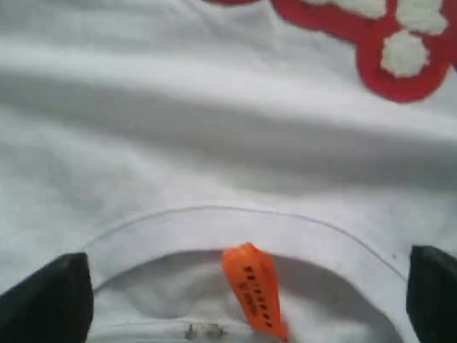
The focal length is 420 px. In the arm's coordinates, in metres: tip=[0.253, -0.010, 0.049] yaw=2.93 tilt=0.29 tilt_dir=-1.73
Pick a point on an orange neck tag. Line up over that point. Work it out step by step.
Orange neck tag: at (254, 290)
Spot straight below the gripper: (250, 229)
Gap right in the picture ~ 0.002 m
Gap up in the picture ~ -0.026 m
Picture right, in the arm's axes = (cos(yaw), sin(yaw)) = (cos(2.93), sin(2.93)) = (-0.978, 0.210)
Picture up, in the arm's axes = (-sin(yaw), cos(yaw)) = (-0.210, -0.978)
Move = gap right * picture right + gap up * picture up = 0.002 * (-0.978, 0.210) + (-0.026) * (-0.210, -0.978) = (0.004, 0.026) m
Goal = tip + move = (0.253, -0.010) + (0.004, 0.026) = (0.257, 0.016) m
Length of the move = sqrt(0.004**2 + 0.026**2) = 0.026 m
Lined up already (within 0.02 m)? 0.026 >= 0.02, so no
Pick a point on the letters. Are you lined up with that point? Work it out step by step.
Letters: at (400, 24)
Spot straight below the gripper: (250, 229)
Gap right in the picture ~ 0.064 m
Gap up in the picture ~ 0.087 m
Picture right, in the arm's axes = (cos(yaw), sin(yaw)) = (cos(2.93), sin(2.93)) = (-0.978, 0.210)
Picture up, in the arm's axes = (-sin(yaw), cos(yaw)) = (-0.210, -0.978)
Move = gap right * picture right + gap up * picture up = 0.064 * (-0.978, 0.210) + 0.087 * (-0.210, -0.978) = (-0.081, -0.072) m
Goal = tip + move = (0.253, -0.010) + (-0.081, -0.072) = (0.172, -0.082) m
Length of the move = sqrt((-0.081)**2 + (-0.072)**2) = 0.108 m
Lined up (within 0.02 m)? 0.108 >= 0.02, so no
